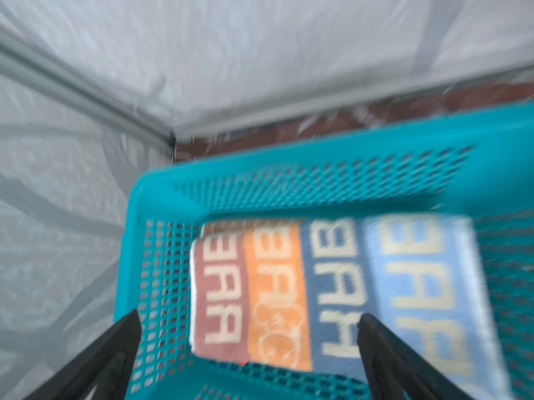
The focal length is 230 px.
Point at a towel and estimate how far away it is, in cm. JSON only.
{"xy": [287, 279], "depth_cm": 22.9}
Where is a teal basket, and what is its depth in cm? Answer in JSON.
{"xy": [483, 165], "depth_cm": 15.2}
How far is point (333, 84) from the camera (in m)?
0.288
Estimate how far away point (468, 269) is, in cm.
15.9
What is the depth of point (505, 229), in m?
0.158
